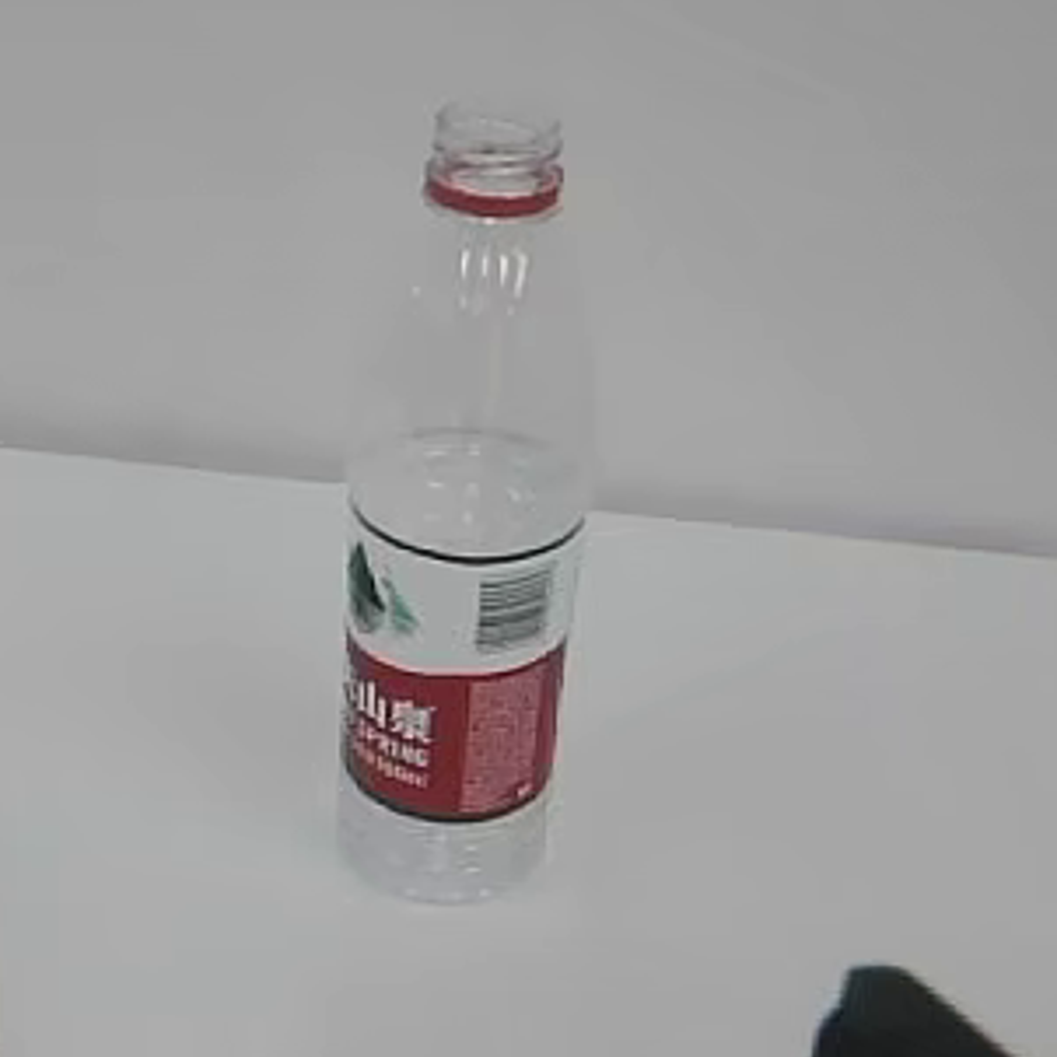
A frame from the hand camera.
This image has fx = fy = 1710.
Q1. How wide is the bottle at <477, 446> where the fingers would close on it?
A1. 5.9 cm.

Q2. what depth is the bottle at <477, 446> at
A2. 41.6 cm.

